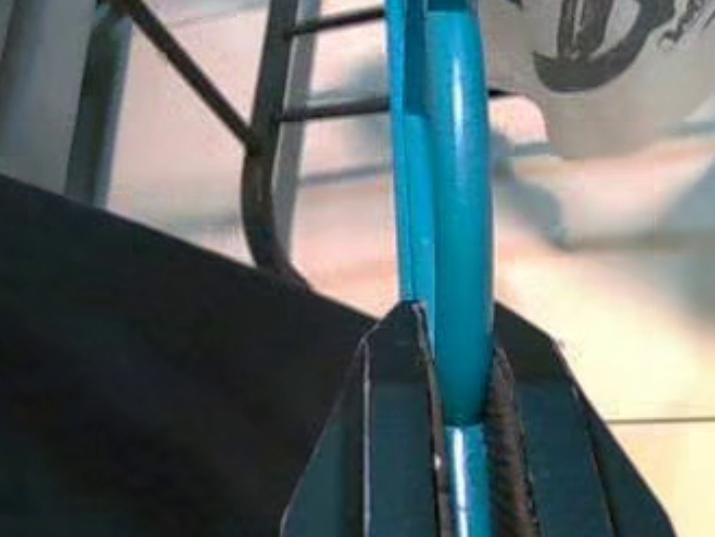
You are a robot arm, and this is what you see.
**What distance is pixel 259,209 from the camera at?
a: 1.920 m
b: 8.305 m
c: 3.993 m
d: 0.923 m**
d

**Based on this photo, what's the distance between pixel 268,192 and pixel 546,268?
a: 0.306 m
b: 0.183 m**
a

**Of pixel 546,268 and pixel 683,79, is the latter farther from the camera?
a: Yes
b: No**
b

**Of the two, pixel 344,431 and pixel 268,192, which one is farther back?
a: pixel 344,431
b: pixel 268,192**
b

